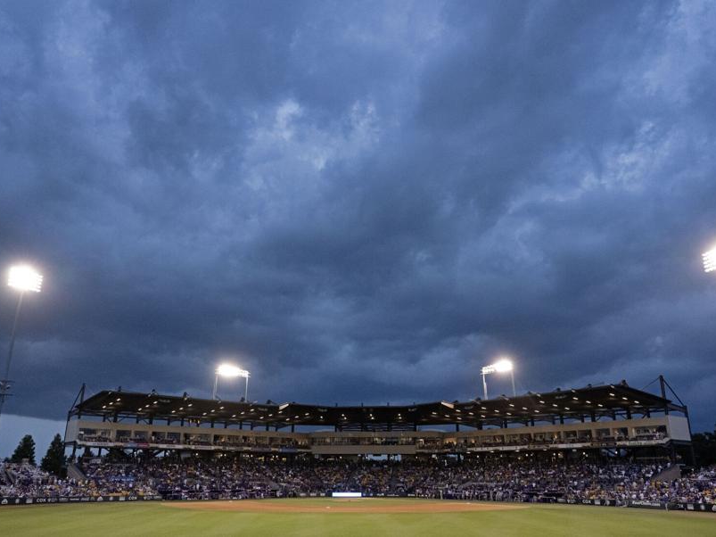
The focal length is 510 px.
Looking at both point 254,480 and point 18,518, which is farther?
point 254,480

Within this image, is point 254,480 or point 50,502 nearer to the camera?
point 50,502

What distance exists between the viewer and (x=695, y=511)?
44873 millimetres

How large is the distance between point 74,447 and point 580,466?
240ft

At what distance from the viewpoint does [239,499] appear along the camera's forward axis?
68.6 m

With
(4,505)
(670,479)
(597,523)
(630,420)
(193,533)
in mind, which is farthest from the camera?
(630,420)

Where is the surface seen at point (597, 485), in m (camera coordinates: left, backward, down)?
(-28.68, -61.59, 25.96)

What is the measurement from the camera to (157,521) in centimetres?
3440

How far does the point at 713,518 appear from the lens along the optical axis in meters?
37.3

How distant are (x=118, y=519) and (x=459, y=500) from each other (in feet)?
149

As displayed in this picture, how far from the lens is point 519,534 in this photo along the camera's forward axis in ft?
89.4

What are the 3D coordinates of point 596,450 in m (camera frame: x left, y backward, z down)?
(-36.25, -78.41, 27.76)

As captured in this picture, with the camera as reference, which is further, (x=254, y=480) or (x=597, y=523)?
(x=254, y=480)

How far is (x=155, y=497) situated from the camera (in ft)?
211

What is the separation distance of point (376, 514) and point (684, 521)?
2233cm

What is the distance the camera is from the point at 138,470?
7429cm

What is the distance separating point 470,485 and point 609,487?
2131cm

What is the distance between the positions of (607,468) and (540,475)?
891 cm

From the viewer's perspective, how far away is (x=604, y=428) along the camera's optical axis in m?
74.8

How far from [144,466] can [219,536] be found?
59207 mm

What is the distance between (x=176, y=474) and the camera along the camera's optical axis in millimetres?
76227

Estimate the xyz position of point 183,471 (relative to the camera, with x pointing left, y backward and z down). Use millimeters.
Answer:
(26595, -78290, 30858)

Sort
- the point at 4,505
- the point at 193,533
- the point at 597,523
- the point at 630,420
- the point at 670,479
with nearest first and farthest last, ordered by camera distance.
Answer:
the point at 193,533 < the point at 597,523 < the point at 4,505 < the point at 670,479 < the point at 630,420
